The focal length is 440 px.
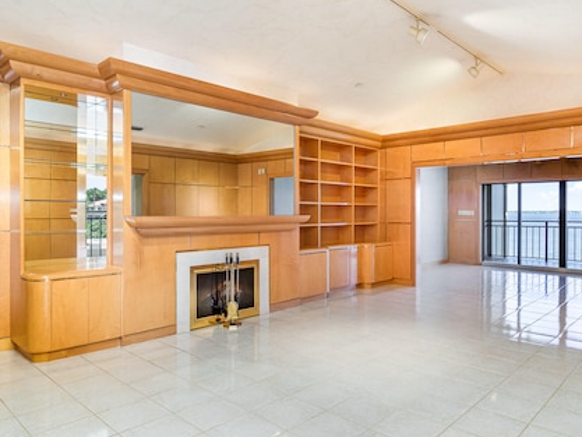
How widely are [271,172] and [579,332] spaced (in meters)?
4.25

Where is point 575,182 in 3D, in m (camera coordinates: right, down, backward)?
(6.68, -0.85, -9.77)

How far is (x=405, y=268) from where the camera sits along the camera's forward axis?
323 inches

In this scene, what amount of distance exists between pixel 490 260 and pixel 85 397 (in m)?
10.5

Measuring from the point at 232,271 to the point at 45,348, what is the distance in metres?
2.14

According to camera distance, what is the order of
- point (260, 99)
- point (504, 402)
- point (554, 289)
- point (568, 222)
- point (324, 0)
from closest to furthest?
1. point (504, 402)
2. point (324, 0)
3. point (260, 99)
4. point (554, 289)
5. point (568, 222)

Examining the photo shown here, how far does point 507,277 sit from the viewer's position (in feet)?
29.2

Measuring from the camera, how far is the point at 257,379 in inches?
143

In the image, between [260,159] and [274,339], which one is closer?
[274,339]

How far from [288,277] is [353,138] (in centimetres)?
297

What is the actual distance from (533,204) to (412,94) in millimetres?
5688

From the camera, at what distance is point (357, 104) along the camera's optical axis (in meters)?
7.25

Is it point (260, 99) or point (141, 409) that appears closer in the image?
point (141, 409)

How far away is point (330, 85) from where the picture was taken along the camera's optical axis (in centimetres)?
641

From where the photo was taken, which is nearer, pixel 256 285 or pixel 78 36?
pixel 78 36

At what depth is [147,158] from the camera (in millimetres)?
4823

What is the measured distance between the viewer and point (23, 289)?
4392mm

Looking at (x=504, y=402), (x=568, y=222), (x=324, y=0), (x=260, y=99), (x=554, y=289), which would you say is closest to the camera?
(x=504, y=402)

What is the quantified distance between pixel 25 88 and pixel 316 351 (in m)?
3.81

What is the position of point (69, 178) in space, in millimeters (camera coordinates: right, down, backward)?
(-2342, -428, -4860)

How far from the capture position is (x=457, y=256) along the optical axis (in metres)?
11.6

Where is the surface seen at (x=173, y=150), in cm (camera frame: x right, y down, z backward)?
(-130, -77, -504)

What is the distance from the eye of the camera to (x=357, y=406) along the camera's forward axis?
9.93 feet
